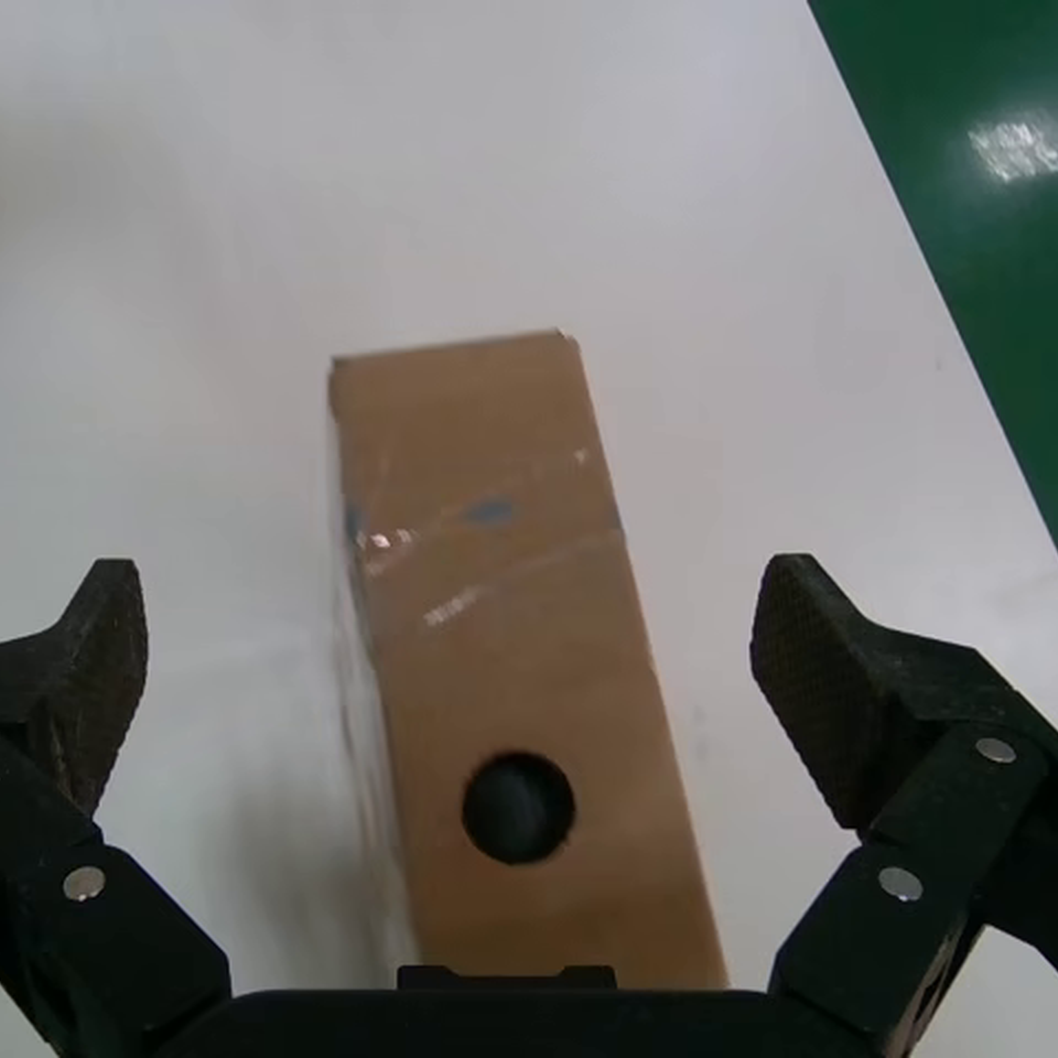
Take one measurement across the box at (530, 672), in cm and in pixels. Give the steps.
Real size ≈ 4.9 cm
Opposite edges: (381, 702), (649, 649)
Size in the image = sqrt((649 - 381)^2 + (702 - 649)^2) = 273 px
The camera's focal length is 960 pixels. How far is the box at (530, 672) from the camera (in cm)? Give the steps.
Depth = focal length * real size / size in the image = 960 * 4.9 / 273 = 17.2 cm
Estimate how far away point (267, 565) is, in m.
0.432
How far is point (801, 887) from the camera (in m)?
0.393
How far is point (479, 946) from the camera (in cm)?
15.4
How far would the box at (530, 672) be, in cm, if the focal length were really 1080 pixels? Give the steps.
Depth = focal length * real size / size in the image = 1080 * 4.9 / 273 = 19.4 cm
